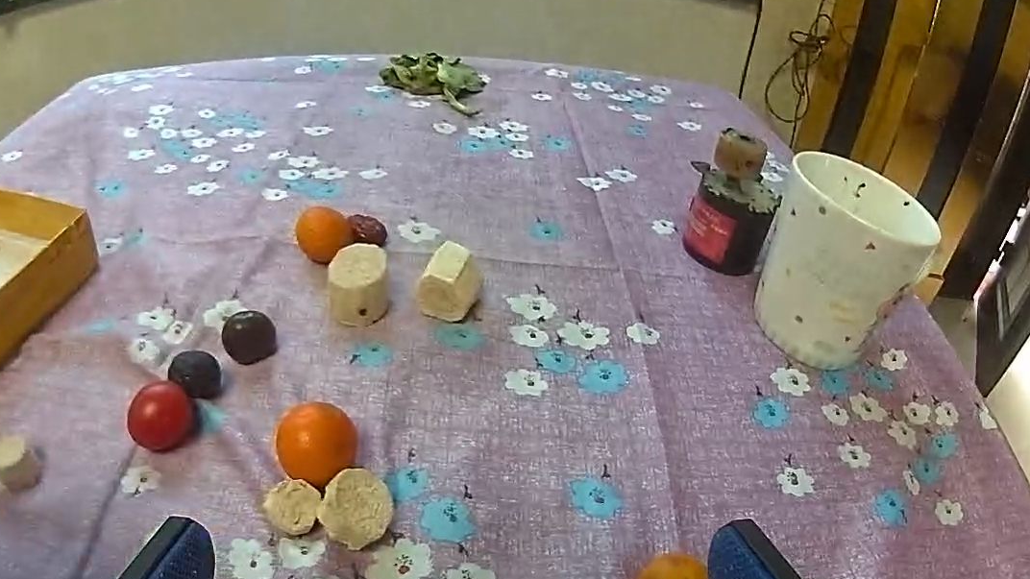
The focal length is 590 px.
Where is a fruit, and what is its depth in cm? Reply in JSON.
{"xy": [315, 436], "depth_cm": 22.7}
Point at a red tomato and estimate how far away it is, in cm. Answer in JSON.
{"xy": [160, 419], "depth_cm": 23.6}
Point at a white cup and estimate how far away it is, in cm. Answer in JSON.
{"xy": [854, 240], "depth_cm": 24.7}
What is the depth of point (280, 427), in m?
0.231
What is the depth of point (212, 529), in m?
0.221
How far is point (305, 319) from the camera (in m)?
0.315
